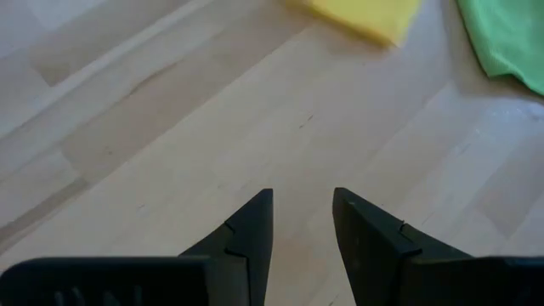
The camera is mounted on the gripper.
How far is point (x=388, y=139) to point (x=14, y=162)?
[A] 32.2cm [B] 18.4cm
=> A
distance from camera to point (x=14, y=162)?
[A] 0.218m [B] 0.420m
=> A
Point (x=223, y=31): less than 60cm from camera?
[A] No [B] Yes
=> B
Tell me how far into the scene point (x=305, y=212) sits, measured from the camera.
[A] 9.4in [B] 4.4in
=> A
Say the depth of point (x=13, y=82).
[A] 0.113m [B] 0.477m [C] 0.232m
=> C
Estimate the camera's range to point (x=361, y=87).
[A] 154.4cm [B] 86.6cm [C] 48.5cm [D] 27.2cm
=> D
